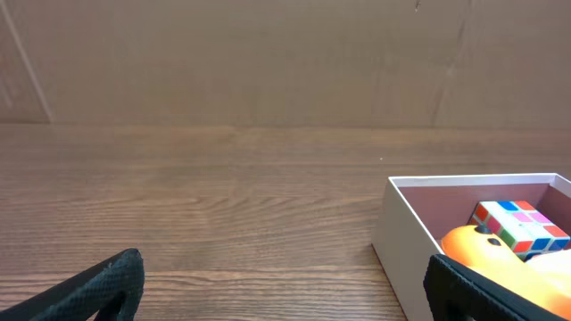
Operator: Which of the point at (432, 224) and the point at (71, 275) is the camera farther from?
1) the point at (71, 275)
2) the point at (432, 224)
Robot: 2
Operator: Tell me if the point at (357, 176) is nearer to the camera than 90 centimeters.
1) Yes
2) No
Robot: 1
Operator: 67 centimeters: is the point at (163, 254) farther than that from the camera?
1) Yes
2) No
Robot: 2
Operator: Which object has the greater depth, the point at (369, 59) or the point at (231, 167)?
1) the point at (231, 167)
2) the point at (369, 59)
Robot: 2
